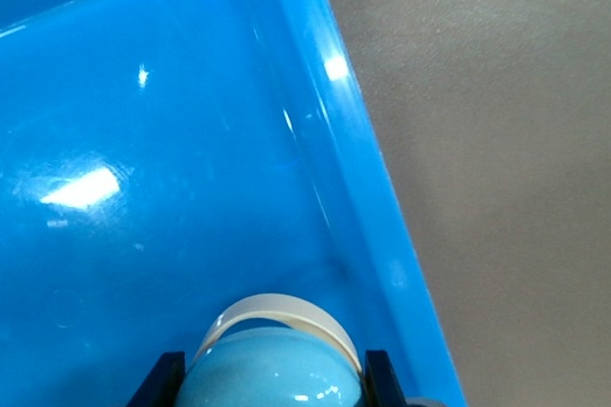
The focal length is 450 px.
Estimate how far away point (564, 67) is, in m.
0.178
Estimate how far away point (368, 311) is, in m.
0.178
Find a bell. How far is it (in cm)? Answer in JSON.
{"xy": [270, 401], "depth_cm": 11.9}
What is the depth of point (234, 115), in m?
0.175
